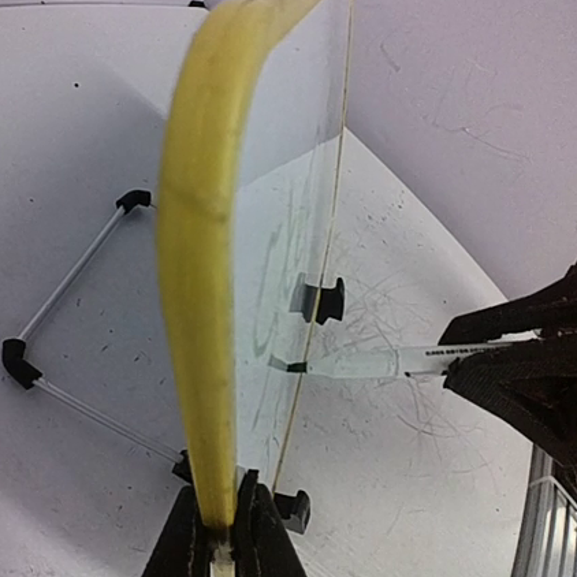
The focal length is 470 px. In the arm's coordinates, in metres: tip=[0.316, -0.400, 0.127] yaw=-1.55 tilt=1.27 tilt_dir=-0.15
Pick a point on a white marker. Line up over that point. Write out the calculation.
White marker: at (401, 361)
Where the gripper would land: (92, 555)
Gap right in the picture ≈ 0.056 m
Gap up in the picture ≈ 0.046 m
Picture right, in the arm's axes = (cos(yaw), sin(yaw)) = (cos(-1.55), sin(-1.55)) = (0.021, -1.000)
Picture up, in the arm's axes = (-sin(yaw), cos(yaw)) = (1.000, 0.021)
Move = gap right · picture right + gap up · picture up = 0.056 · (0.021, -1.000) + 0.046 · (1.000, 0.021) = (0.047, -0.055) m
Goal = tip + move = (0.316, -0.400) + (0.047, -0.055) = (0.363, -0.455) m
Length of the move = √(0.047² + (-0.055)²) = 0.072 m
Lined up before moving (within 0.02 m)? 0.072 ≥ 0.02, so no
